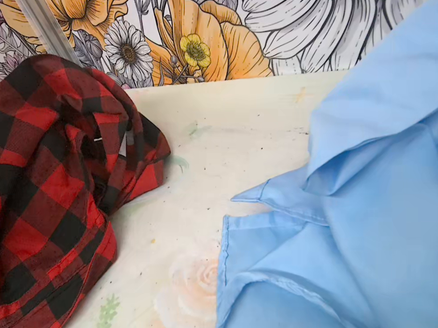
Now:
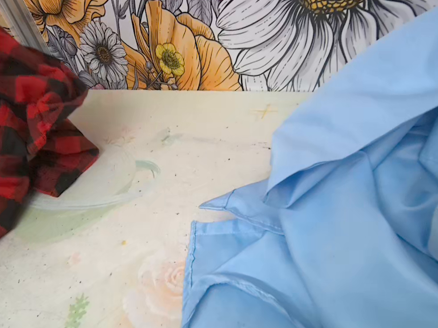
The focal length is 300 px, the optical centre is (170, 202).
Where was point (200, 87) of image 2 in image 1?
[228, 77]
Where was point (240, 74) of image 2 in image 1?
[271, 58]
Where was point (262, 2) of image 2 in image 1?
out of view
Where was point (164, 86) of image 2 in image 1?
[190, 79]
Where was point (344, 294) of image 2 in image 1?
[406, 290]
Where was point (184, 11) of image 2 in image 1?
out of view
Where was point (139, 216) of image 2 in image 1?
[169, 213]
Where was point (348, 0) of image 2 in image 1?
out of view
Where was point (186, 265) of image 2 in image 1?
[219, 262]
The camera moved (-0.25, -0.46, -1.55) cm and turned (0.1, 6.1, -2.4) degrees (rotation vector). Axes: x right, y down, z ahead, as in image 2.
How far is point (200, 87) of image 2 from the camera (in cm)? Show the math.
In image 1: (228, 77)
Lens distortion: small, but non-square pixels can throw off triangulation
Depth ≈ 56.0 cm
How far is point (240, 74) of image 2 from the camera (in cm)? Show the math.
In image 1: (271, 58)
Lens distortion: small, but non-square pixels can throw off triangulation
Depth ≈ 50.0 cm
